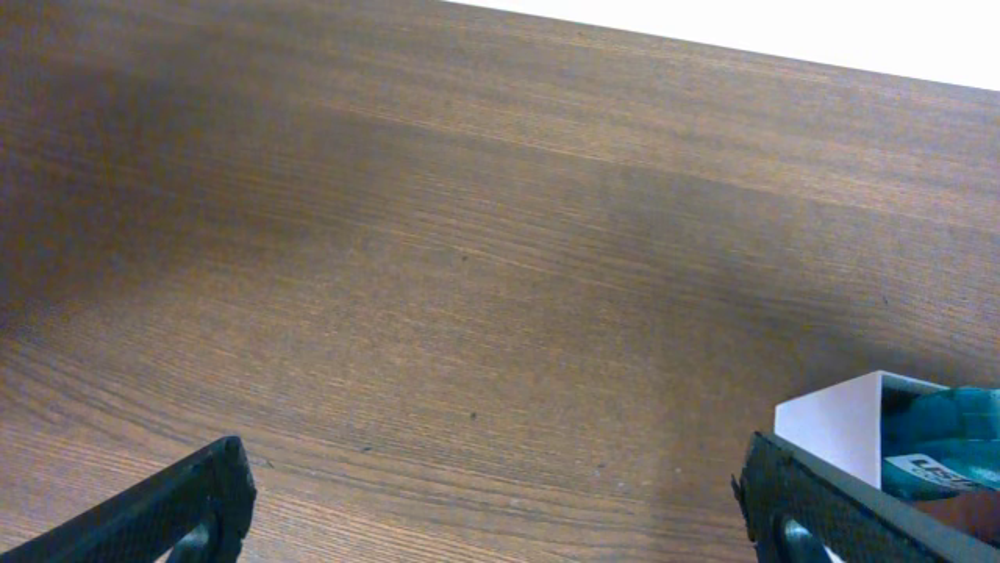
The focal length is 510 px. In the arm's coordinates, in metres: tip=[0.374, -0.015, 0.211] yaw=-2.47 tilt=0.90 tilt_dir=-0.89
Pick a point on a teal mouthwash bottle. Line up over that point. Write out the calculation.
Teal mouthwash bottle: at (942, 435)
Spot straight below the gripper: (498, 502)
Offset right in the picture ≈ 0.185 m
Offset up in the picture ≈ 0.023 m
Picture right, in the arm's axes = (cos(yaw), sin(yaw)) = (cos(-2.47), sin(-2.47)) = (-0.783, -0.622)
Picture up, in the arm's axes = (-sin(yaw), cos(yaw)) = (0.622, -0.783)
Move = offset right × picture right + offset up × picture up = 0.185 × (-0.783, -0.622) + 0.023 × (0.622, -0.783) = (-0.131, -0.133) m
Goal = tip + move = (0.374, -0.015) + (-0.131, -0.133) = (0.243, -0.148) m
Length of the move = √((-0.131)² + (-0.133)²) = 0.187 m
Already lined up (within 0.02 m)? 0.187 ≥ 0.02, so no
